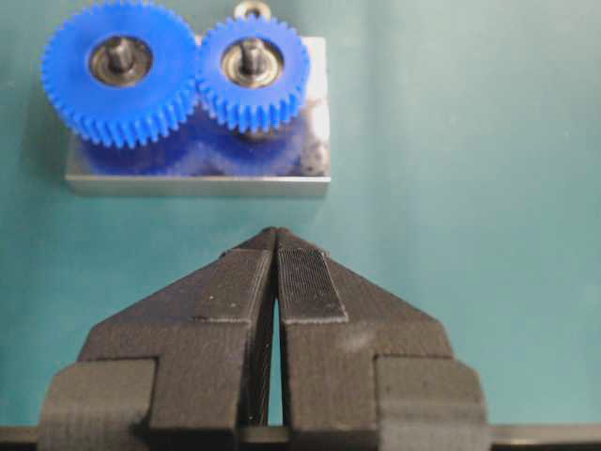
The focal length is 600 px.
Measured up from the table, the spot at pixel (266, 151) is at 2.0 cm.
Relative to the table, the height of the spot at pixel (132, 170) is 2.0 cm.
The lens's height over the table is 32.2 cm.
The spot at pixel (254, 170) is 2.0 cm above the table.
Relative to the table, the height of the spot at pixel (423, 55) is 0.0 cm.
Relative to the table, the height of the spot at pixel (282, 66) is 6.4 cm.
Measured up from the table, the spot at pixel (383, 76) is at 0.0 cm.
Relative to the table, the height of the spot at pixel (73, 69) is 6.4 cm.
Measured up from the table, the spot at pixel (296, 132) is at 2.0 cm.
